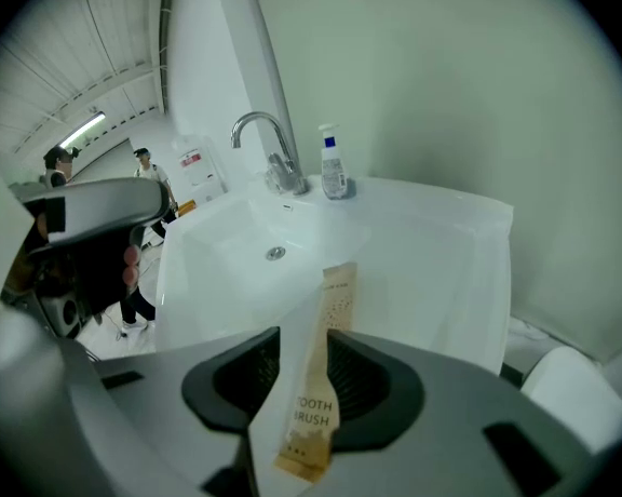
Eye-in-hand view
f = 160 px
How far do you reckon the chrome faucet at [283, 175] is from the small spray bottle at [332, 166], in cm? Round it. 15 cm
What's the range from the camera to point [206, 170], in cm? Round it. Roughly 124 cm from the viewpoint.
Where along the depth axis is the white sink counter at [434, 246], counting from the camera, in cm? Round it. About 20 cm.
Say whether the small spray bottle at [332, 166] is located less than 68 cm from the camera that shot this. yes
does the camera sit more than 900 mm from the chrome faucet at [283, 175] no
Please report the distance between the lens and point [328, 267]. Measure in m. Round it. The depth is 0.41 m.
